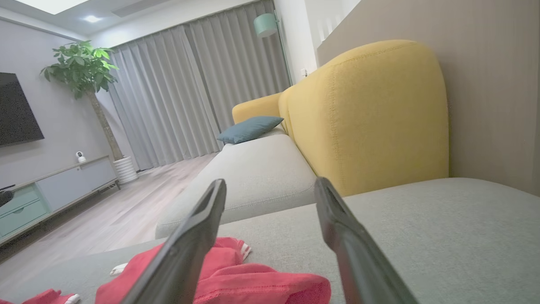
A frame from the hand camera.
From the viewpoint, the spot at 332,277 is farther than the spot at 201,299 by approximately 0.1 m.
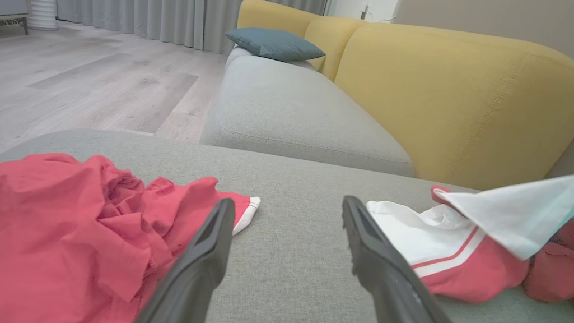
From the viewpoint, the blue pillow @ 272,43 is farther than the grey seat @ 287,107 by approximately 0.9 m.
